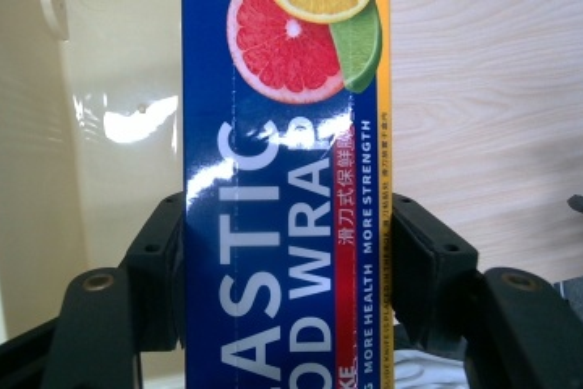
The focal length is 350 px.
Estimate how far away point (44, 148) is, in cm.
27.8
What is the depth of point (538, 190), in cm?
45.3
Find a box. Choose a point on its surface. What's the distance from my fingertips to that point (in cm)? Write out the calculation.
Where the fingertips would meet: at (279, 218), depth ~ 11.4 cm
Box: at (285, 62), depth ~ 8.3 cm
Ahead = object depth - fingertip depth = 8.3 - 11.4 = -3.1 cm
Right of the fingertips ~ -0.1 cm
Down from the fingertips ~ -3.9 cm
Total distance = sqrt(ahead**2 + right**2 + down**2) = sqrt((-3.1)**2 + (-0.1)**2 + (-3.9)**2) = 5.0 cm
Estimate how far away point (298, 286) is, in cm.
8.2
